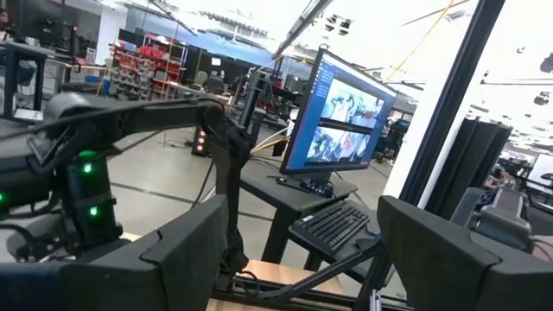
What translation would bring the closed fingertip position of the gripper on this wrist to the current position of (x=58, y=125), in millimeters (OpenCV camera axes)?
(-260, -56, 203)

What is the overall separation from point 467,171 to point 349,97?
3.518m

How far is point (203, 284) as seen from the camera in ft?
0.271

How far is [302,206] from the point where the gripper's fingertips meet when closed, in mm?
884

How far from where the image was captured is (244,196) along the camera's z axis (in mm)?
3376

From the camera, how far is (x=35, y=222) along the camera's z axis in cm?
33.8

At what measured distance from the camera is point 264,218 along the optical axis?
3000mm

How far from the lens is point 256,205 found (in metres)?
3.255

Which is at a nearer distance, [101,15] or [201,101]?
[201,101]

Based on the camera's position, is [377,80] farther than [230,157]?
Yes

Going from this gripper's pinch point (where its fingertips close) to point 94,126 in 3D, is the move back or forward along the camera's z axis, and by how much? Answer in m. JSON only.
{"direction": "forward", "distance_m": 0.219}

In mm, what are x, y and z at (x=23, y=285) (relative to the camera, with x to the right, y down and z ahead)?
(-33, 16, 36)

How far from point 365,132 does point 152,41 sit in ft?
16.860

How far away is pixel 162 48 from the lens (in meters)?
5.167

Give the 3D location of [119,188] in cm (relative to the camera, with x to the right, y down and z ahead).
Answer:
(-157.8, 30.4, 275.5)

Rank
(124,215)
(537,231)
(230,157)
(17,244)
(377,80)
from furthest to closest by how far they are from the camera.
(124,215)
(537,231)
(377,80)
(230,157)
(17,244)

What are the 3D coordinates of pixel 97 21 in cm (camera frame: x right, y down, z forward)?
(-310.7, -234.2, 473.1)

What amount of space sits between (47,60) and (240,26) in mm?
2926

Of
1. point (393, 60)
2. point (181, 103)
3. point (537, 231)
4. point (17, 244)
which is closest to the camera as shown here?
point (17, 244)

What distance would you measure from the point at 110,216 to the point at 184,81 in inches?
213.99

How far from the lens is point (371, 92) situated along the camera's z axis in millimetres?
1164

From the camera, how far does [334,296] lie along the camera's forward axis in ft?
2.446

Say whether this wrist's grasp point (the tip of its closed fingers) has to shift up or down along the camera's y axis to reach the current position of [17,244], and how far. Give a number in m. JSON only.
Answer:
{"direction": "down", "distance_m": 0.080}

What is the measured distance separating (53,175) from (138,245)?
0.352 m

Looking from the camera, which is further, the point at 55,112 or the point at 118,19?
the point at 118,19

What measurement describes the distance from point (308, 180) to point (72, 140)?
36.76 inches

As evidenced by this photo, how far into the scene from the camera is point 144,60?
5.174m
